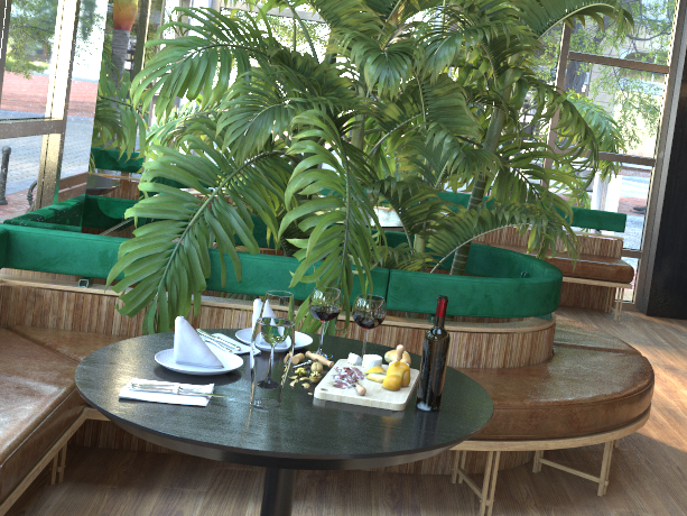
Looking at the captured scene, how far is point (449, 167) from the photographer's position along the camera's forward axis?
4031mm

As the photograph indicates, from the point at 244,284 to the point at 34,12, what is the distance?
136 centimetres

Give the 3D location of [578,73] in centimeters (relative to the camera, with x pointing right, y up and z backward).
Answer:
(199, 157, -824)

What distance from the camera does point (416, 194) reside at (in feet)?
14.9

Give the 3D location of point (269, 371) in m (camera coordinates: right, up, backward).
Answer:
(-0.17, -0.27, -2.50)

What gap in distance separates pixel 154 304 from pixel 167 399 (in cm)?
151

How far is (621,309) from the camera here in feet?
26.1

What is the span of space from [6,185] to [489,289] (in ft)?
6.53

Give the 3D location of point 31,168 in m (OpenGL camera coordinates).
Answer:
(-1.23, 0.37, -4.20)

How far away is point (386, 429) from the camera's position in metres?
2.46

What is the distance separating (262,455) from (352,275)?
1.70 meters

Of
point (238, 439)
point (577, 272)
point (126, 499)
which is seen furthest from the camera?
point (577, 272)

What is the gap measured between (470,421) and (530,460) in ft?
6.91

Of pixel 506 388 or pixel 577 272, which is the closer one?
pixel 506 388

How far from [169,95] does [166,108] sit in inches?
2.1

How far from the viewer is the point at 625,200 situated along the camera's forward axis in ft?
27.6

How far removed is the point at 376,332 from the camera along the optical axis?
13.7 ft

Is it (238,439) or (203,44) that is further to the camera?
(203,44)

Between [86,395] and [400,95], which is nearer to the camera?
[86,395]

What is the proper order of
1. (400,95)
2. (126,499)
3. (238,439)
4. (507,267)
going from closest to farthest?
(238,439)
(126,499)
(400,95)
(507,267)

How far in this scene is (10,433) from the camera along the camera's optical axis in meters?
3.01

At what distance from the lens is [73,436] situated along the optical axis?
4.26 metres

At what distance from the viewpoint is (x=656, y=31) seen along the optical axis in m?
8.17
